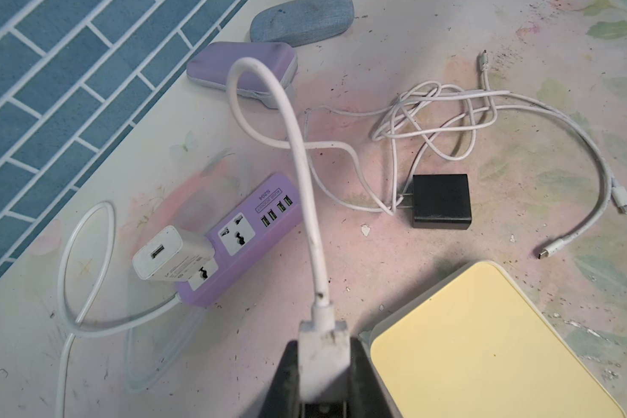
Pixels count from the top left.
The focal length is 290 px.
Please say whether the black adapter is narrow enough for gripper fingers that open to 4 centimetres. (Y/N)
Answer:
N.
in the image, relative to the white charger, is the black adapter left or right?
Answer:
Right.
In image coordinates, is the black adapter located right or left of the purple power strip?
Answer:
Right.
